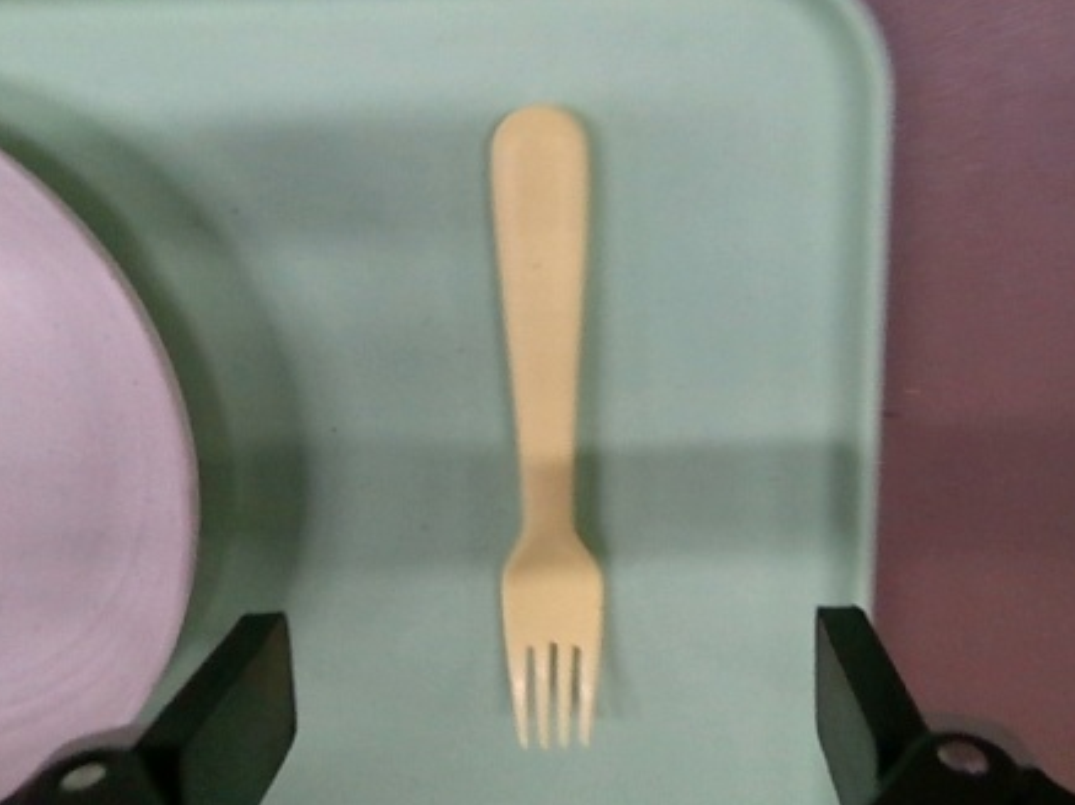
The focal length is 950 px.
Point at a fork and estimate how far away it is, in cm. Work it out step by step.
Location: (543, 430)
Endpoints: (538, 106), (556, 744)
Apparent size = √((556 - 538)² + (744 - 106)²) = 638 px
Physical size ≈ 16.8 cm
Depth = focal length × physical size / apparent size = 950 × 16.8 / 638 = 25.0 cm
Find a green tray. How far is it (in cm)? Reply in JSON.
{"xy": [762, 180], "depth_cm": 22.1}
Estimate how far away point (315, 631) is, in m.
0.26
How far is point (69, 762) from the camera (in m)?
0.11
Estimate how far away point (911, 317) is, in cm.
22.7
